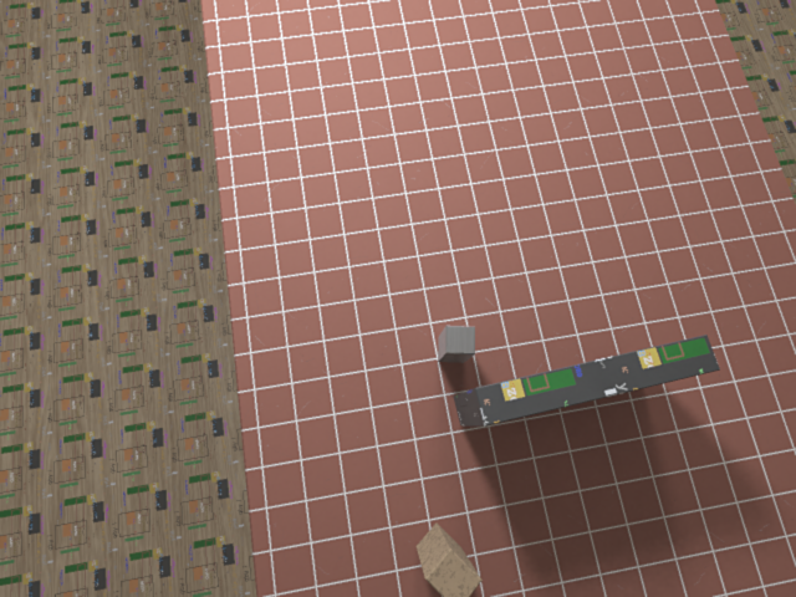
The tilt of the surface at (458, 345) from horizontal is 0°.
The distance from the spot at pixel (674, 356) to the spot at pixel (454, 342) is 16.7 centimetres.
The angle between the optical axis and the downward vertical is 14°.
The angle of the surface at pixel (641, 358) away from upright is 90°.
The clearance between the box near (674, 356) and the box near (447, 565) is 8.8 centimetres.
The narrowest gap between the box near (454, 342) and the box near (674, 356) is 2.9 centimetres.
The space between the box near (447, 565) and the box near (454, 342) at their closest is 14.4 centimetres.
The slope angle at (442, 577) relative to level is 0°.
